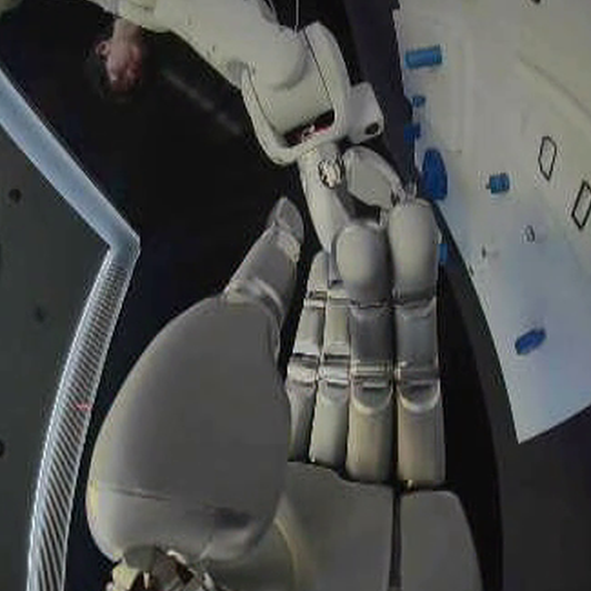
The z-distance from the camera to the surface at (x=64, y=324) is 959 mm.
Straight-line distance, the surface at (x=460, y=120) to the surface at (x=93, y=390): 1731 mm.
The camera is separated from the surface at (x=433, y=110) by 249 mm.
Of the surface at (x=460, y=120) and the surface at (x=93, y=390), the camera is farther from the surface at (x=93, y=390).
